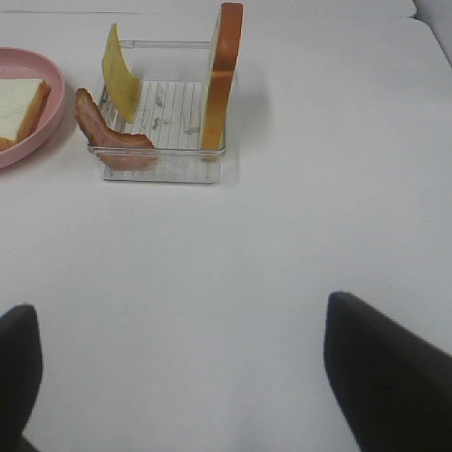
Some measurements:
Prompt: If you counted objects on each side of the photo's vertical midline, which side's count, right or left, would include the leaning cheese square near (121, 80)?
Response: Left.

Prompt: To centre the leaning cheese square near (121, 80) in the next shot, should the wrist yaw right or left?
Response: Left.

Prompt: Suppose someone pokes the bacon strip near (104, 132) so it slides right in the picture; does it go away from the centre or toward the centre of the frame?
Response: Toward the centre.

